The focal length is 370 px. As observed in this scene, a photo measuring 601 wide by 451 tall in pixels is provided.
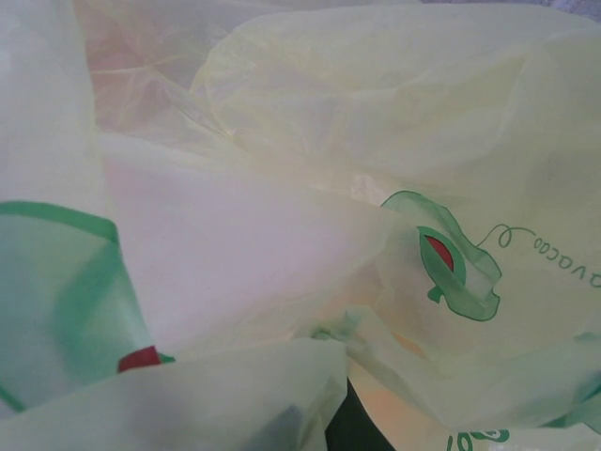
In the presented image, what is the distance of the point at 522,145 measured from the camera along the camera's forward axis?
183mm

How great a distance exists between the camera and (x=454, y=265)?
0.592 feet

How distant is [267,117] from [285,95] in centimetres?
1.7

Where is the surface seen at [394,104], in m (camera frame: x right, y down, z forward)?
(0.052, -0.069, 0.209)

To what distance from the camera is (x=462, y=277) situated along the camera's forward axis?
0.178 metres

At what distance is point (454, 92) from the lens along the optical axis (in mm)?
202

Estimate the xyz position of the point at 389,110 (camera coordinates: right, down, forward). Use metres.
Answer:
(0.049, -0.066, 0.210)

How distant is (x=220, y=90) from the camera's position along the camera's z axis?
22.7 centimetres

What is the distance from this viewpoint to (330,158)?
22.1cm

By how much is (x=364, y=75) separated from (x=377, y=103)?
1.9 centimetres

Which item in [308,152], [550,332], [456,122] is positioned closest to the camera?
[550,332]

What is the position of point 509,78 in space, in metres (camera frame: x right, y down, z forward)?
(0.109, -0.078, 0.192)

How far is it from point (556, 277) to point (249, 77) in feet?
0.643

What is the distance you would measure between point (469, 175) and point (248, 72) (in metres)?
0.142

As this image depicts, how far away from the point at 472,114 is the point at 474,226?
0.063 meters

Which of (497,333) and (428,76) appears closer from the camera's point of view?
(497,333)

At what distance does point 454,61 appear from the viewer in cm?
20.2

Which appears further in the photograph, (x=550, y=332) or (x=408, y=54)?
(x=408, y=54)

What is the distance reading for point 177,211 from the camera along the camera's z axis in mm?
218

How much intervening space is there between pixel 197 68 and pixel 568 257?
0.229 meters

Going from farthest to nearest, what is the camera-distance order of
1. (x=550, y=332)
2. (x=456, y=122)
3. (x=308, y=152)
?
(x=308, y=152), (x=456, y=122), (x=550, y=332)

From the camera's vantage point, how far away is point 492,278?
0.176 meters

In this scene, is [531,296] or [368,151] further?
[368,151]
